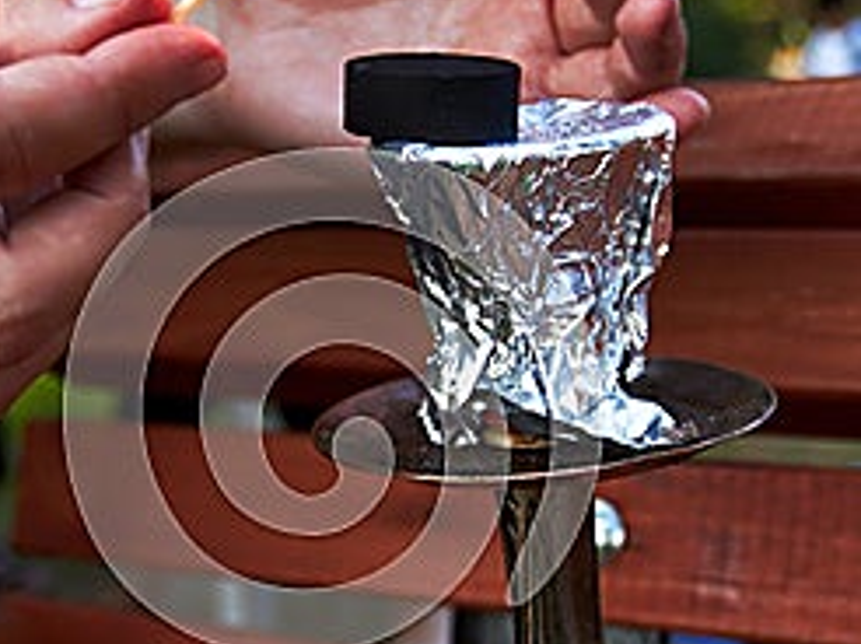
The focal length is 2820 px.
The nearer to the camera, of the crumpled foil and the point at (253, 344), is the crumpled foil.
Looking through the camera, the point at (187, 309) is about 36 in away.
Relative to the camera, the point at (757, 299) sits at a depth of 31 in.
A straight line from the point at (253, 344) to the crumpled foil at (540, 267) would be 11 in long.
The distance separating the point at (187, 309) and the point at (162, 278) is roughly 1 in.
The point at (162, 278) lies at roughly 37 in from the camera.
